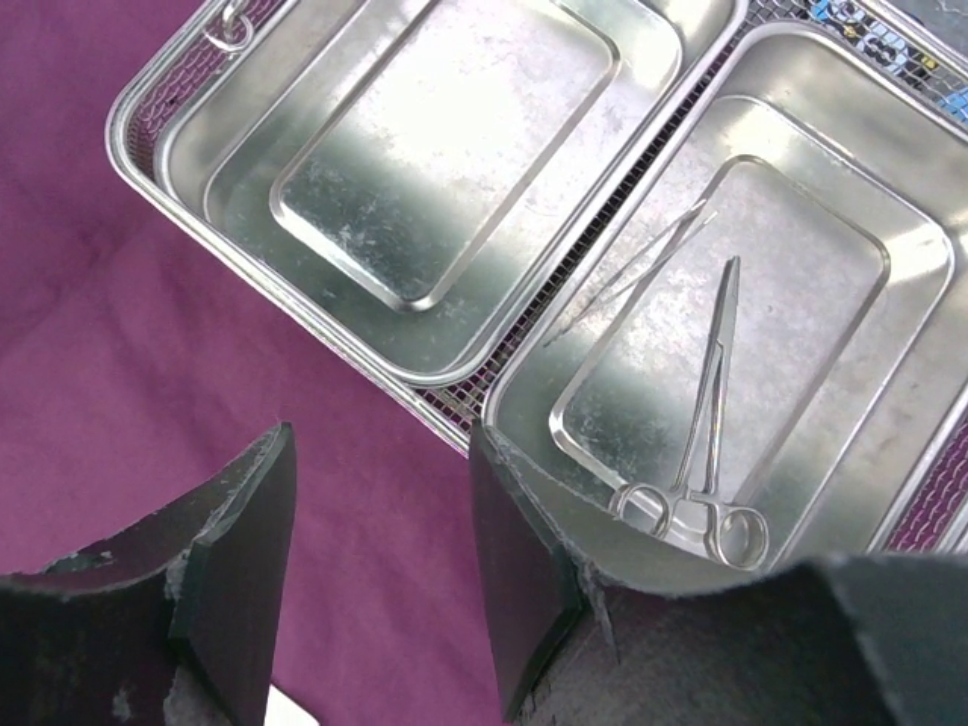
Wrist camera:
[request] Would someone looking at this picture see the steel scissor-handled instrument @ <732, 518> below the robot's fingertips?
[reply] yes
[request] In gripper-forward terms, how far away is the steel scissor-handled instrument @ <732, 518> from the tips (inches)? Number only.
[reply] 1.9
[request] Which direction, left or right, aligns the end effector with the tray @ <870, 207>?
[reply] right
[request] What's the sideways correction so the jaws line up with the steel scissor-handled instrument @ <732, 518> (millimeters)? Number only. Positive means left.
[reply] -155
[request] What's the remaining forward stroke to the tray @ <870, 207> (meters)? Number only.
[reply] 0.177
